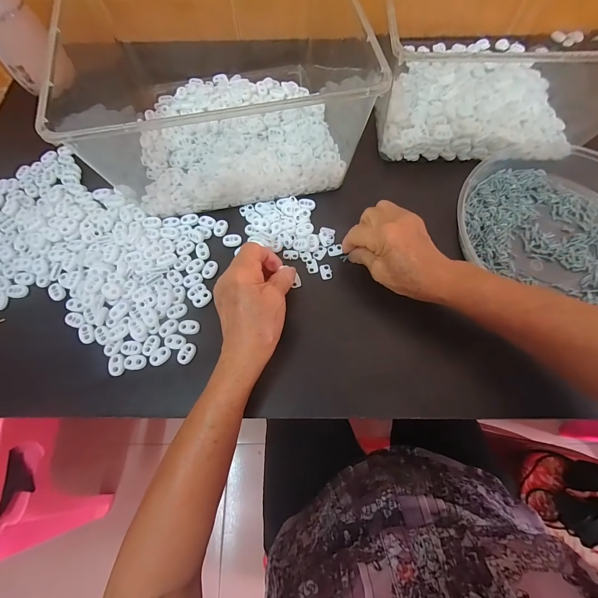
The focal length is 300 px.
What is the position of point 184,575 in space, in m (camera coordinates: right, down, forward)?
(-0.090, 0.217, 0.236)

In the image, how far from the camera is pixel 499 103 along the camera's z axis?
39.5 centimetres

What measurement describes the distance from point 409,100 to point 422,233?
0.235 m

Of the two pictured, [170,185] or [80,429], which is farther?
[80,429]

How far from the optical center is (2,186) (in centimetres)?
40.4

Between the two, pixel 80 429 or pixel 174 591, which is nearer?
pixel 174 591

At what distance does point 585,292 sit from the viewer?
339mm

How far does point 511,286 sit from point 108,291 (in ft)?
1.311

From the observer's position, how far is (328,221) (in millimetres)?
381

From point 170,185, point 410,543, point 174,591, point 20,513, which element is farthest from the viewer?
point 20,513

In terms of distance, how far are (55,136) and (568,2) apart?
2.408ft

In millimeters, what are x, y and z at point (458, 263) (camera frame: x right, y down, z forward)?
(147, -32, 278)

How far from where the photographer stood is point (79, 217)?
368 mm

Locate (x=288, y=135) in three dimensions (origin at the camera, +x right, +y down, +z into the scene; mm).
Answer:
(-14, -222, 410)

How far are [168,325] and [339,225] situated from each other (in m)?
0.233

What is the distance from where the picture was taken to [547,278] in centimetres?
34.7

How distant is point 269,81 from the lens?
44.6 centimetres

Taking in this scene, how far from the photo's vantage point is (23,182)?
1.324 feet

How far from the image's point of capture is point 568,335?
23.9 centimetres

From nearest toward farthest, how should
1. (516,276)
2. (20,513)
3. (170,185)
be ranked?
1. (516,276)
2. (170,185)
3. (20,513)

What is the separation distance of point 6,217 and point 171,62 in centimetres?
35.1

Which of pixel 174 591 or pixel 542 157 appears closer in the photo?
pixel 174 591

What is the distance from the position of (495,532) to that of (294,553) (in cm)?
22.3
